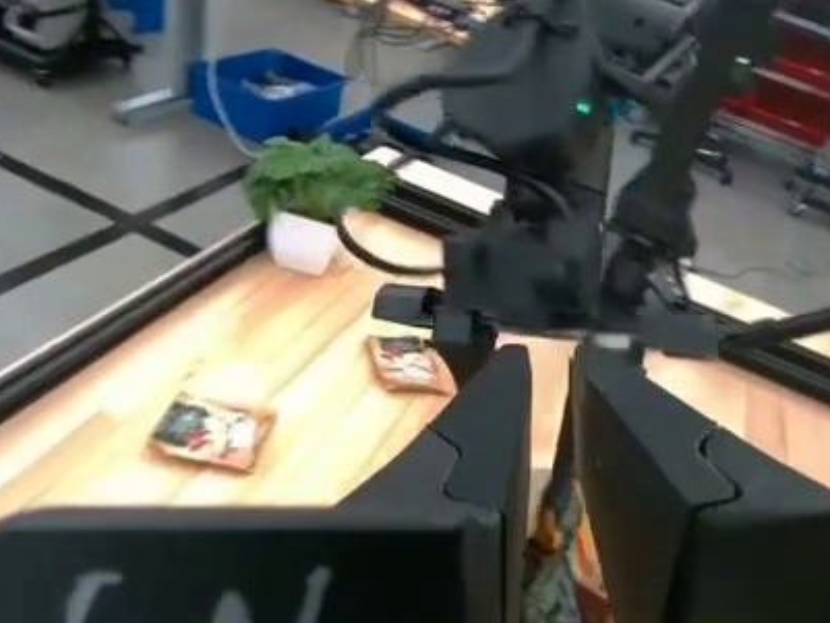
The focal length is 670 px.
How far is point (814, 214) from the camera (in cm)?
390.4
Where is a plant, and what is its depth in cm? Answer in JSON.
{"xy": [309, 181], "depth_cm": 62.9}
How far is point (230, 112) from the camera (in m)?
2.748
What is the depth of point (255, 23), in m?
3.616
